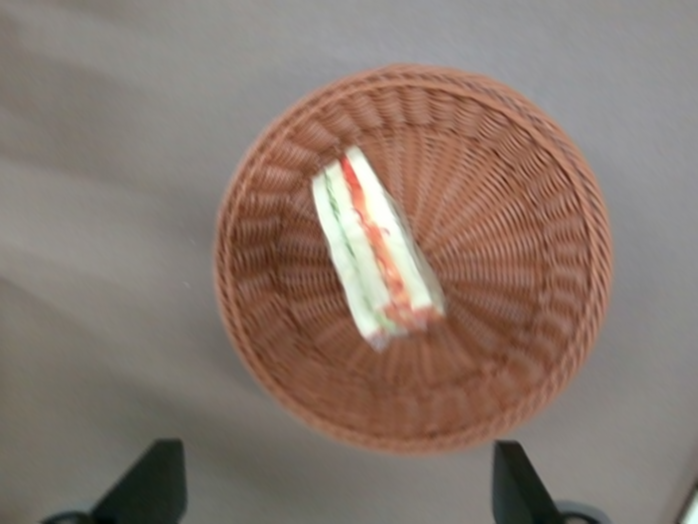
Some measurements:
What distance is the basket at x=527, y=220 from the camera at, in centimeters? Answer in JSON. {"answer_cm": 40.9}
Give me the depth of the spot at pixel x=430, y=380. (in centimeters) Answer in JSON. {"answer_cm": 44.0}
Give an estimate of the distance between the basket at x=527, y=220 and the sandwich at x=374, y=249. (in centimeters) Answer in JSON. {"answer_cm": 14.4}
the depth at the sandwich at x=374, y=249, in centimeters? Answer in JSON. {"answer_cm": 34.1}
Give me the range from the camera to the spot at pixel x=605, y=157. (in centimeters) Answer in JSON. {"answer_cm": 40.7}
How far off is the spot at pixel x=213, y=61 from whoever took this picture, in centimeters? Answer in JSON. {"answer_cm": 42.6}
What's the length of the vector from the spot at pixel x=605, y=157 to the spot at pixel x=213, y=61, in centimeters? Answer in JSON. {"answer_cm": 32.0}
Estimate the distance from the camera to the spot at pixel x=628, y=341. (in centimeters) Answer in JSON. {"answer_cm": 43.2}
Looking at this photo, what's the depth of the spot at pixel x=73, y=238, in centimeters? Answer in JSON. {"answer_cm": 46.8}
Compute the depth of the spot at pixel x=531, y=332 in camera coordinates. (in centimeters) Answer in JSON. {"answer_cm": 41.7}
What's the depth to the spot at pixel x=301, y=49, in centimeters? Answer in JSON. {"answer_cm": 41.7}
